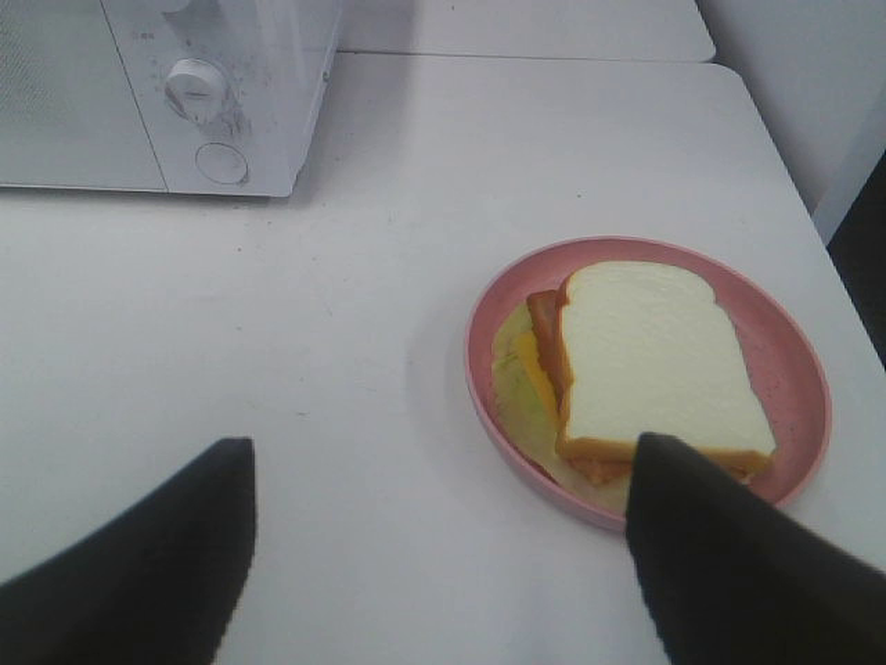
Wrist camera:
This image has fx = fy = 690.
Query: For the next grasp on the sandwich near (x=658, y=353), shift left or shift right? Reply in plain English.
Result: Aligning the TCP with the sandwich near (x=658, y=353) requires a shift to the right.
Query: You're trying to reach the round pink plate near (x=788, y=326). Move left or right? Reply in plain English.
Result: Relative to my fingers, the round pink plate near (x=788, y=326) is on my right.
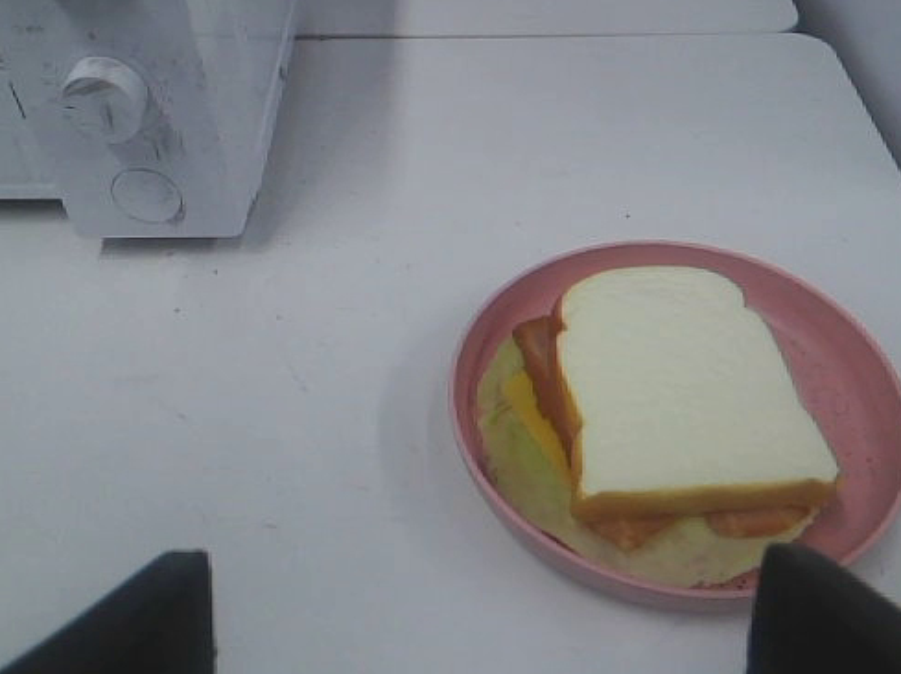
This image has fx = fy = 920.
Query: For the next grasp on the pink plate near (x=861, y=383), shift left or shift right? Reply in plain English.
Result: Aligning the TCP with the pink plate near (x=861, y=383) requires a shift to the right.
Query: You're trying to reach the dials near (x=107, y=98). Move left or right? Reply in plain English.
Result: Relative to my fingers, the dials near (x=107, y=98) is on my left.
